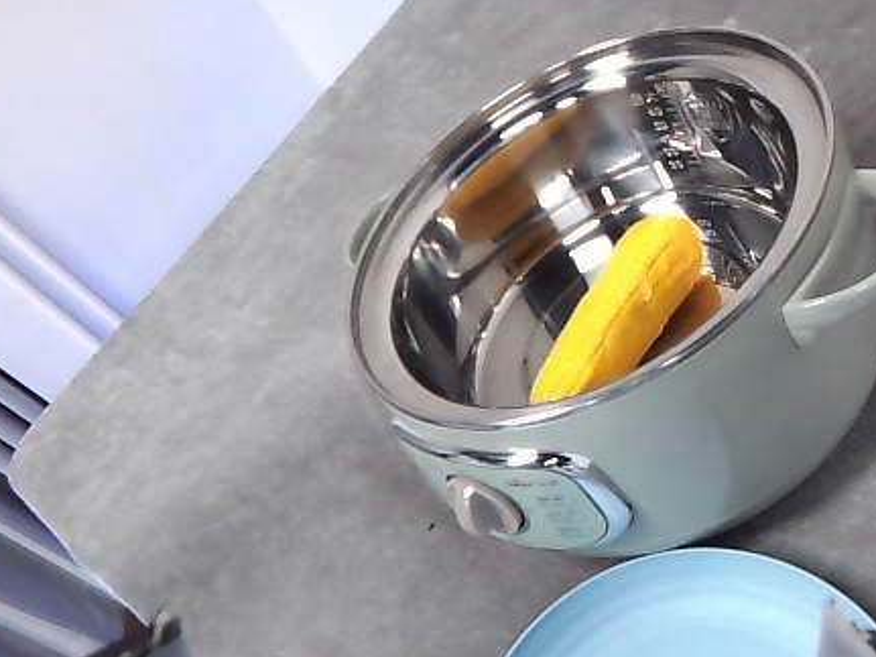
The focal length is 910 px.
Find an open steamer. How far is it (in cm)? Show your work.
Pixel: (740, 424)
Edges: (428, 480), (834, 124)
Apparent size = √((834 - 428)² + (480 - 124)²) = 540 px
Actual size ≈ 23.0 cm
Depth = focal length × actual size / apparent size = 910 × 23.0 / 540 = 38.8 cm
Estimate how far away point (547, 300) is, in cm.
53.5
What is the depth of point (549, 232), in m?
0.528
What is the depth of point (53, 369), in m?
1.539
